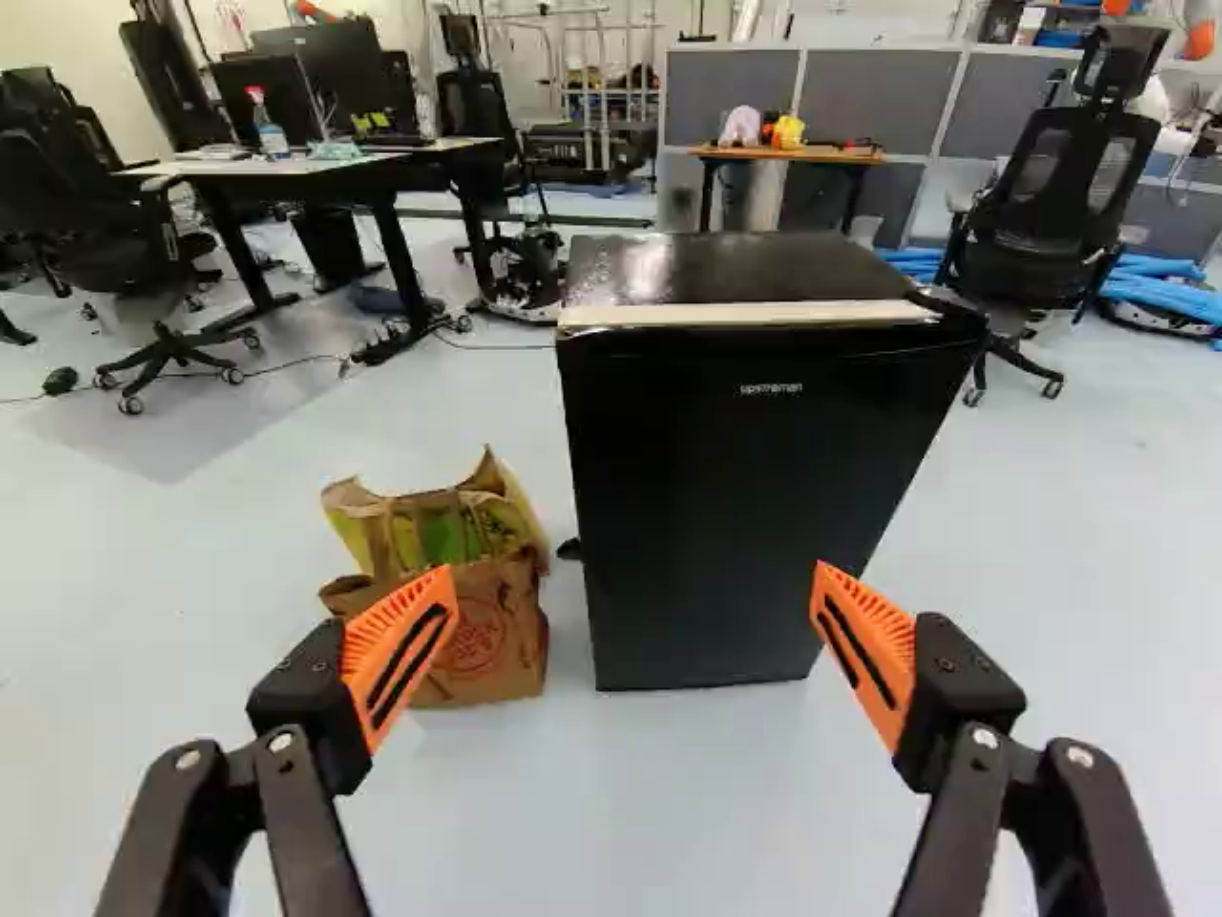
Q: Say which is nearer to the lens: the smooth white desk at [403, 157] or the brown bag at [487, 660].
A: The brown bag is closest.
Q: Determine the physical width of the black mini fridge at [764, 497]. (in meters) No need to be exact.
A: Best guess: 0.45m.
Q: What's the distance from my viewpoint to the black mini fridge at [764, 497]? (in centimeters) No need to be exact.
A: I'd say 62cm.
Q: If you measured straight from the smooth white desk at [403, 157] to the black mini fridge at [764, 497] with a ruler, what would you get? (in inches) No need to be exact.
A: roughly 74in
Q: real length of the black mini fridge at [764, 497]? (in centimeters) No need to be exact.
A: My estimate is 86cm.
